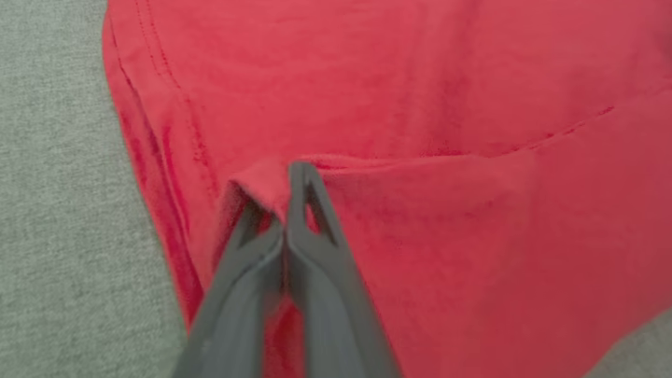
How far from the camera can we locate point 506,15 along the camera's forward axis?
0.849 feet

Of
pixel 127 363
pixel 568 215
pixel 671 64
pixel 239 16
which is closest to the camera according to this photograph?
pixel 127 363

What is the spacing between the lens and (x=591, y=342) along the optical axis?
0.507 feet

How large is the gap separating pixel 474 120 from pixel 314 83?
0.07 m

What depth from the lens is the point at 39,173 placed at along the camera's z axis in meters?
0.14

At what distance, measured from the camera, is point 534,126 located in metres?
0.21

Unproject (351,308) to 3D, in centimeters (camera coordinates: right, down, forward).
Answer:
(0.2, 1.9, 7.2)

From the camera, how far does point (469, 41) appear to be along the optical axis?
0.775 feet

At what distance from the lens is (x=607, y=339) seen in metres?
0.16

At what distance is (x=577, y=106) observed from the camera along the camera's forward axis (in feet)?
0.72

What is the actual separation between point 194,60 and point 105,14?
53 mm

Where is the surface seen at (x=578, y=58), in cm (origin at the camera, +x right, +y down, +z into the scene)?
(12.5, -6.8, 24.3)

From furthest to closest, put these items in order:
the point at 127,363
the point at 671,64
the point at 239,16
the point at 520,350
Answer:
the point at 671,64, the point at 239,16, the point at 520,350, the point at 127,363

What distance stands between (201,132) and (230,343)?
0.11 meters

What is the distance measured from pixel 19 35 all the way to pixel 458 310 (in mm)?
210

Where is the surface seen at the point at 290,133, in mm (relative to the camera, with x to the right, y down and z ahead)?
(-17, -21, 172)

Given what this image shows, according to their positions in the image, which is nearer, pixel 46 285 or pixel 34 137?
pixel 46 285

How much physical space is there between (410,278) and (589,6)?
0.771ft

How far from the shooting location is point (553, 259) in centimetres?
16.5

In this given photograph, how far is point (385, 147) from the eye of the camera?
178 millimetres

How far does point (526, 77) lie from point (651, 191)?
73 millimetres

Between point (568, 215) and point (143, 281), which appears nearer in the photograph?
point (143, 281)

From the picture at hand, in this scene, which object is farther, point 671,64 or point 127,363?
point 671,64
